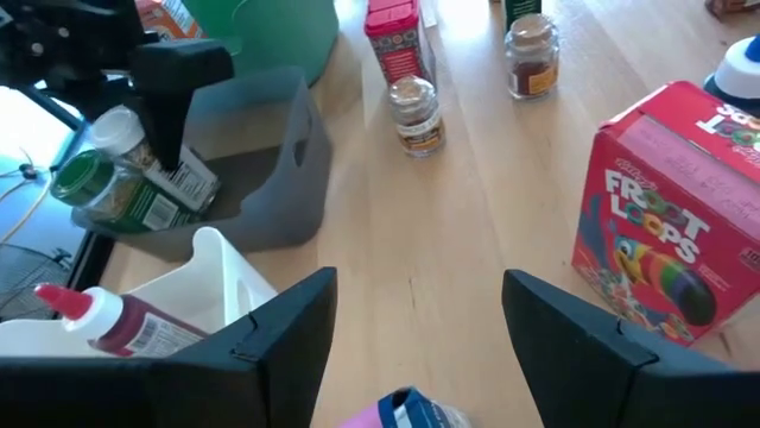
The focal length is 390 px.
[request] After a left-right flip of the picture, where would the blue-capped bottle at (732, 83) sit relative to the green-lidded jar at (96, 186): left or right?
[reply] left
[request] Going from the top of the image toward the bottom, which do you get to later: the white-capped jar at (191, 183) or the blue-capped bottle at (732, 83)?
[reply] the white-capped jar
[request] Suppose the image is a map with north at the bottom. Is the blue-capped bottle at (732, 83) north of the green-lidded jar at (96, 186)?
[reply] no
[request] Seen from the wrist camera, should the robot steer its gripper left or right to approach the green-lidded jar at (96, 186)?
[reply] left
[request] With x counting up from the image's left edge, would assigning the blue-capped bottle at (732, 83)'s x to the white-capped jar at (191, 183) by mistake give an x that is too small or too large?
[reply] too large
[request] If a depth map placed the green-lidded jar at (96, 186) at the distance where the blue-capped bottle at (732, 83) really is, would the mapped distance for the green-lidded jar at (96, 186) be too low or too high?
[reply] too low
